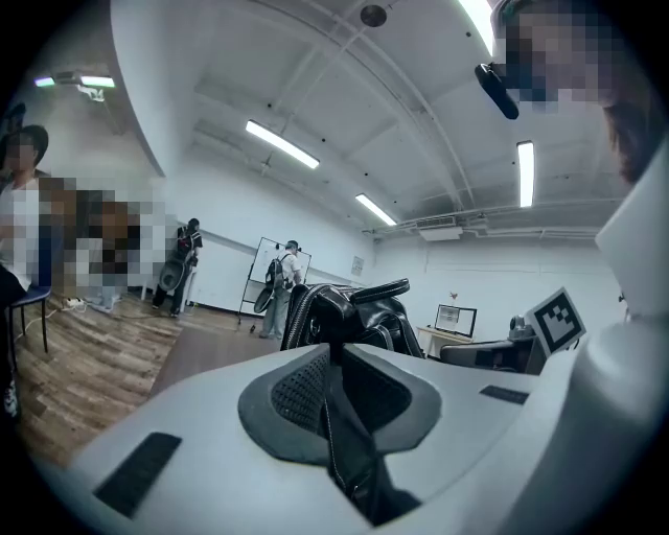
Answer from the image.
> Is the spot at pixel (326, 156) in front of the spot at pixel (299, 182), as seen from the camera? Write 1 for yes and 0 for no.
1
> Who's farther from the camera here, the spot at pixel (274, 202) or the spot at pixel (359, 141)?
The spot at pixel (274, 202)
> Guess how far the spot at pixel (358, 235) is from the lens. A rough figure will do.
16 feet
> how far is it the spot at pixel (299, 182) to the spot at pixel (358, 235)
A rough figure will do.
8 feet
